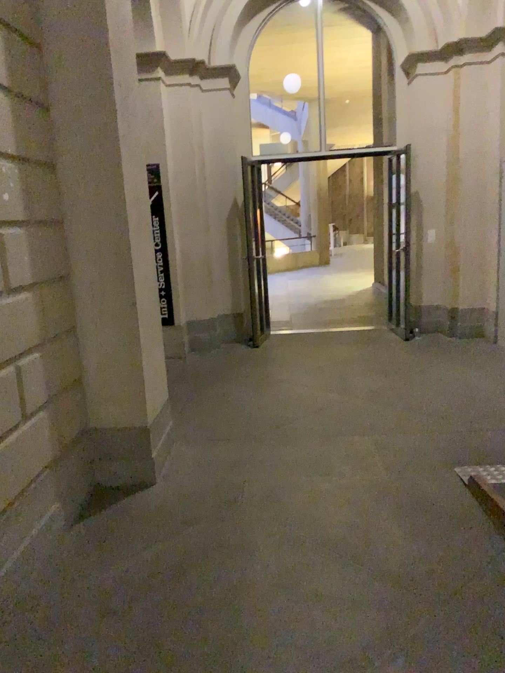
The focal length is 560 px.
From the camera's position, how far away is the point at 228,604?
2131mm

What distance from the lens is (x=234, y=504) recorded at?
9.49 ft

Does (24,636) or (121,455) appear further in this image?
(121,455)

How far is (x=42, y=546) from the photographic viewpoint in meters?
2.56

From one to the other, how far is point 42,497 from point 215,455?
125cm

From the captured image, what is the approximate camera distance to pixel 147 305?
3229 millimetres

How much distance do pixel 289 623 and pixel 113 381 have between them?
64.5 inches

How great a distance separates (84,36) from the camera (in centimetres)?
279

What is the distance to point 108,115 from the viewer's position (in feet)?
9.35

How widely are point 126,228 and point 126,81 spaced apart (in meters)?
0.84

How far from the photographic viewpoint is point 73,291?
298cm

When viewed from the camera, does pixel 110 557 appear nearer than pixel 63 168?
Yes

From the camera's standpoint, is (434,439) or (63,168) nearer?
(63,168)

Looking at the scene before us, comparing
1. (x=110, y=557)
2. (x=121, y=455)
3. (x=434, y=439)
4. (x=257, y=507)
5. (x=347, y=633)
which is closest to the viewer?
(x=347, y=633)

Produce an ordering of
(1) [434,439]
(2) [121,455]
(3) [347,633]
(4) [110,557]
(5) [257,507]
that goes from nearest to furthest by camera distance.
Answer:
1. (3) [347,633]
2. (4) [110,557]
3. (5) [257,507]
4. (2) [121,455]
5. (1) [434,439]

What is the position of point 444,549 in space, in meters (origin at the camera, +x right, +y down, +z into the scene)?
(0.83, 0.94, 2.39)

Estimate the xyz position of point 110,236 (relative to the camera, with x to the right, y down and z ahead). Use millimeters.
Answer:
(-755, -496, 2990)

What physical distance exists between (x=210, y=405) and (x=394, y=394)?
1480 mm

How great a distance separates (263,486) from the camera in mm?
3082

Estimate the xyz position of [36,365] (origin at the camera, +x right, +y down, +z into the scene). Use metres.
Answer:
(-0.97, 0.16, 2.52)

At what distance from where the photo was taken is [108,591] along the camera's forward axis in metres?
2.25

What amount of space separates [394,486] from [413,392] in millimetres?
1634

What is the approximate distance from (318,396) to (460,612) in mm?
2577
